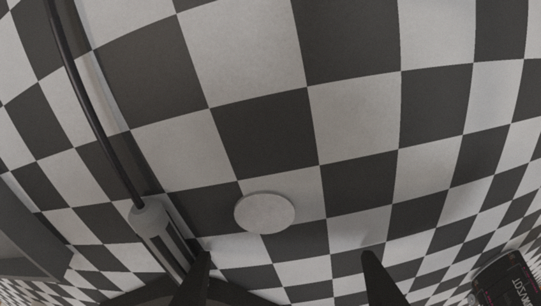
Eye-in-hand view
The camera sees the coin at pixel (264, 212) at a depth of 100 mm.
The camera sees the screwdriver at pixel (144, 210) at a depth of 87 mm.
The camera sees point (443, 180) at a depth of 97 mm.
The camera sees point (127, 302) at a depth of 145 mm.
